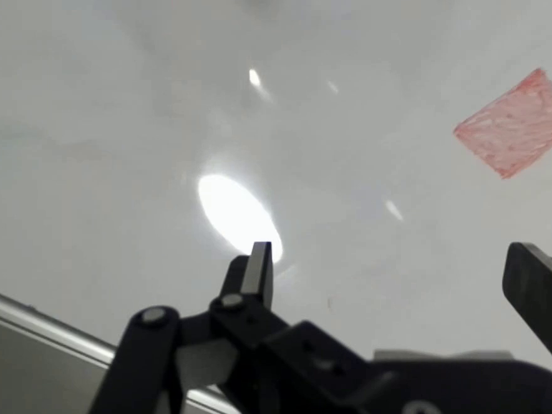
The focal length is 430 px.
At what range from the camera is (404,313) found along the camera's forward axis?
0.36 m

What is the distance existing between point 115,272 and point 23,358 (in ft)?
0.34

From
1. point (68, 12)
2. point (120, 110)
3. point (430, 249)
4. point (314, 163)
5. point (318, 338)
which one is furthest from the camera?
point (430, 249)

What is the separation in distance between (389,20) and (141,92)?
0.14m

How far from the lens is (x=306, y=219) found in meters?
0.30

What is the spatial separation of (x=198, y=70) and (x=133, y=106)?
1.68 inches

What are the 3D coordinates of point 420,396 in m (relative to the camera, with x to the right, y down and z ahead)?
(0.026, 0.034, 0.075)

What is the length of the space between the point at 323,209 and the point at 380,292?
0.324ft

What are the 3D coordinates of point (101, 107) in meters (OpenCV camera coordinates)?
(-0.097, -0.056, 0.246)

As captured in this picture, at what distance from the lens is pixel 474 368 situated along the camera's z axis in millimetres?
86

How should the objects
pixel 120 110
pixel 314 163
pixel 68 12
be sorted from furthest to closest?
pixel 314 163
pixel 120 110
pixel 68 12

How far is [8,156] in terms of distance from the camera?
256 mm

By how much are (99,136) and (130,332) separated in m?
0.18

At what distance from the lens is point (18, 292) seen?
30.4 cm

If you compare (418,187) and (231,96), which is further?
(418,187)

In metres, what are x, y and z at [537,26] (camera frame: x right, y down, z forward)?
(0.153, -0.106, 0.239)

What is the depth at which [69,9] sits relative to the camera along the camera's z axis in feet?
0.72

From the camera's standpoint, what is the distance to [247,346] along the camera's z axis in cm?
9.8

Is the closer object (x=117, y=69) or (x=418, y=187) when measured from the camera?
(x=117, y=69)

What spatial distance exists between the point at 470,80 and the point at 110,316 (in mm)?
298

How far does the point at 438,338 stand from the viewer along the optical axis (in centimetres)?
38.2

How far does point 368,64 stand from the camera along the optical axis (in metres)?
0.24

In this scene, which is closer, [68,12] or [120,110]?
[68,12]
